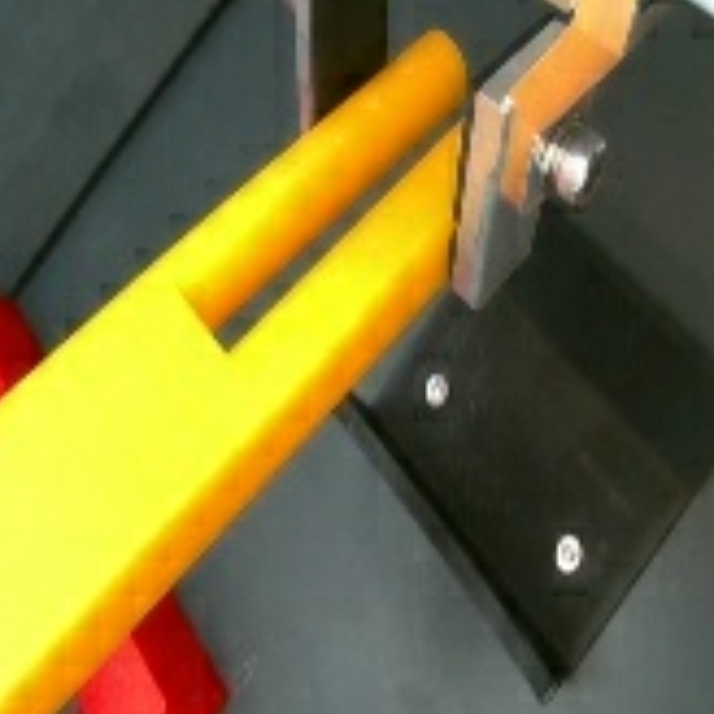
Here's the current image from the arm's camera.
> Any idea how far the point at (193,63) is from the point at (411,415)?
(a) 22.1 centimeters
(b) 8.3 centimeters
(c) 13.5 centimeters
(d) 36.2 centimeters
(a) 22.1 centimeters
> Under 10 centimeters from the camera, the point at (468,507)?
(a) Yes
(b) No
(b) No
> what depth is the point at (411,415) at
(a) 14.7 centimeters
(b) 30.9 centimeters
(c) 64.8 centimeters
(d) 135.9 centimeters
(b) 30.9 centimeters
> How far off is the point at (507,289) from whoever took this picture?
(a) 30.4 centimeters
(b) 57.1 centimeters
(a) 30.4 centimeters
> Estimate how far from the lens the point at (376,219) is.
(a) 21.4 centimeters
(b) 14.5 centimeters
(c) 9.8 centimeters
(b) 14.5 centimeters
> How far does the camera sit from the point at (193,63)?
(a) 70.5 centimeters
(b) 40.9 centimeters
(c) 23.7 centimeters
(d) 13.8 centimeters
(b) 40.9 centimeters
